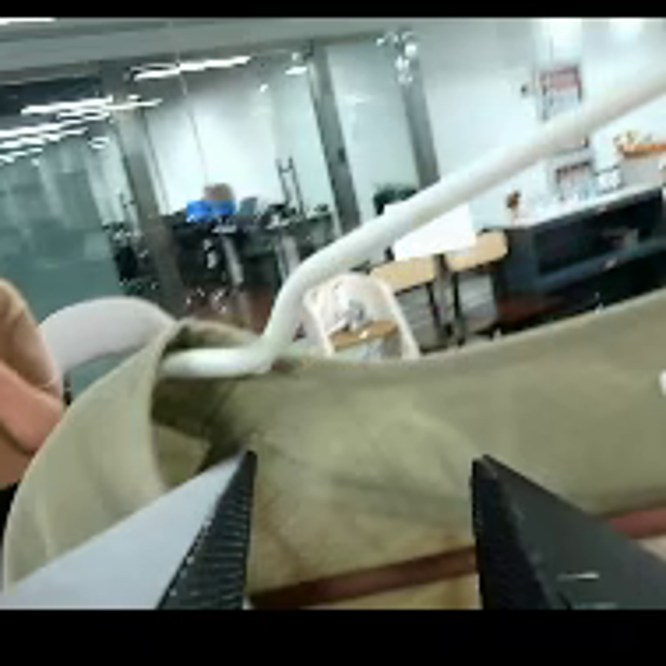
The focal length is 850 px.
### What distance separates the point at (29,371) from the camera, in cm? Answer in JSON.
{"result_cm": 132.4}

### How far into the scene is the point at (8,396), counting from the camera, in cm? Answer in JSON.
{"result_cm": 124.3}

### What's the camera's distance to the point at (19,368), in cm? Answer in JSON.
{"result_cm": 130.9}

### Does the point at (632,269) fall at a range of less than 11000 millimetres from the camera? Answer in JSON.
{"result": true}

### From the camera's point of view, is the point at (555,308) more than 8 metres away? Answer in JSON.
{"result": false}

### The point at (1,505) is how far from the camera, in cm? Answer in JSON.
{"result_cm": 131.2}

